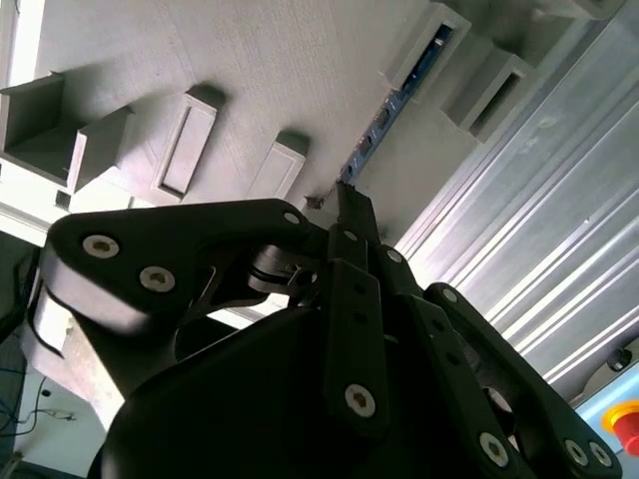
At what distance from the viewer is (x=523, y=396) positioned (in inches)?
3.78

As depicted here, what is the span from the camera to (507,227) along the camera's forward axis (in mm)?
232

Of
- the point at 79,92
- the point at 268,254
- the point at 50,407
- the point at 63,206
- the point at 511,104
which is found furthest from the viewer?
the point at 50,407

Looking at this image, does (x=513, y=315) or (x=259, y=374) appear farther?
(x=513, y=315)

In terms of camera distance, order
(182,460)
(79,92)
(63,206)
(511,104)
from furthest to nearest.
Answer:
(63,206), (79,92), (511,104), (182,460)

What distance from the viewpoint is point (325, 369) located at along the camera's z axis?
2.71 inches

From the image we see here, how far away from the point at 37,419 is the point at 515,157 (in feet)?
6.92

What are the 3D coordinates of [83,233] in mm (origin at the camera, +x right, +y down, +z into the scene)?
(-46, -1, 77)

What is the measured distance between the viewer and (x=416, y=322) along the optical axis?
3.76 inches

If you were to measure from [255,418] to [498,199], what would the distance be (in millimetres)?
201

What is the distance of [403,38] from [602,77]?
9.9 cm

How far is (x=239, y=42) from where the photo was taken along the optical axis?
178 mm

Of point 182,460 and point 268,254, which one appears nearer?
point 182,460

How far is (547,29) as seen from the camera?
0.565 feet

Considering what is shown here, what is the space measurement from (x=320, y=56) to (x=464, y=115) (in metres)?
0.07

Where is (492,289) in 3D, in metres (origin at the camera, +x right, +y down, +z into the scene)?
(0.114, 0.035, 0.257)

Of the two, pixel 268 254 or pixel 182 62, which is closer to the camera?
pixel 268 254

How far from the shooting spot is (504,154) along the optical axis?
209 millimetres

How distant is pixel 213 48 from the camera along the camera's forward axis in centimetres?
17.9

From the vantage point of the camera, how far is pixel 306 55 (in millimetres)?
180

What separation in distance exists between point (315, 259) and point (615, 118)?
182mm

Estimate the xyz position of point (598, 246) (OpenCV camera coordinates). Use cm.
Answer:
(17.0, 0.7, 23.7)

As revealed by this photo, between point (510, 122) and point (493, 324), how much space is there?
0.14 m
